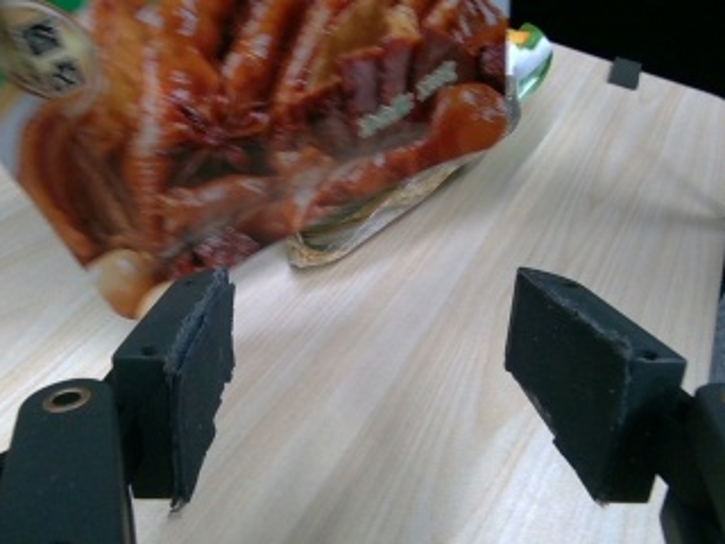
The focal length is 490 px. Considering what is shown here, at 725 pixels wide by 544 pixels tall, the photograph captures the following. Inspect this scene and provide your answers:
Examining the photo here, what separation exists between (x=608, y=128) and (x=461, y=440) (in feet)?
0.840

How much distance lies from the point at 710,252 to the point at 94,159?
28.4 centimetres

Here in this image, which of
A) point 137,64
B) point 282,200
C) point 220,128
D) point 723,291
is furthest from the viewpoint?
point 723,291

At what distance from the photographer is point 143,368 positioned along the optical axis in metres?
0.065

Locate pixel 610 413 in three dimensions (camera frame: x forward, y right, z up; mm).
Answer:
(77, 37, -21)

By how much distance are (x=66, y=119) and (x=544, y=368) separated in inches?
5.20

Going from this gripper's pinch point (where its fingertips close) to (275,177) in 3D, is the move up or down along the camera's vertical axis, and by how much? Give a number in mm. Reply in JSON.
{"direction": "up", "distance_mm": 39}

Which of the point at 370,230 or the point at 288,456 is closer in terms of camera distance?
the point at 288,456

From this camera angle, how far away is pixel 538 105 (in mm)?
343

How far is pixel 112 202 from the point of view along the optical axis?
0.467 feet

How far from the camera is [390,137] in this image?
18.8cm

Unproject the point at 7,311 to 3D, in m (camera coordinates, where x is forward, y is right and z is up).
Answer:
(0.181, -0.139, -0.016)

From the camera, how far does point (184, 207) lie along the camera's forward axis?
15.3 cm

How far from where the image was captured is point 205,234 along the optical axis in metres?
0.162

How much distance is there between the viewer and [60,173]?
0.434ft

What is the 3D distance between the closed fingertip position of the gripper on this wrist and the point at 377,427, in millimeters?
77

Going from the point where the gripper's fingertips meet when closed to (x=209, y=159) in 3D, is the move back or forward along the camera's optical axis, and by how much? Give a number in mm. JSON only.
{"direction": "forward", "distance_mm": 38}

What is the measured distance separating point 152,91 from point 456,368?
14.3 cm

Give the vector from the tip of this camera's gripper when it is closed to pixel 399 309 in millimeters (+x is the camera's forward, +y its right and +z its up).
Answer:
(96, 13, -9)

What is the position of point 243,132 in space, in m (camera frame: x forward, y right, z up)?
(0.154, -0.038, 0.044)

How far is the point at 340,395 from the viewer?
179 millimetres

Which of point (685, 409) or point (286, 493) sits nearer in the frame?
point (685, 409)

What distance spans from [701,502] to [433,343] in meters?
0.134

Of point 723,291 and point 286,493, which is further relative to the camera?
point 723,291

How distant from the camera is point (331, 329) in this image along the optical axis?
0.198 meters

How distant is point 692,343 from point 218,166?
20.8 cm

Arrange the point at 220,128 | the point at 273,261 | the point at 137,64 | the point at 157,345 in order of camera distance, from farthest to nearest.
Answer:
the point at 273,261
the point at 220,128
the point at 137,64
the point at 157,345
